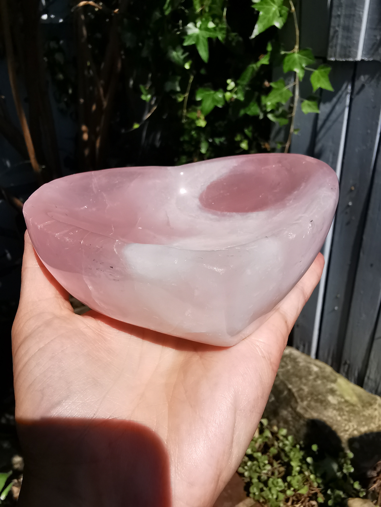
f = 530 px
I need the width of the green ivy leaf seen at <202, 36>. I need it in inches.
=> About 2.0 inches
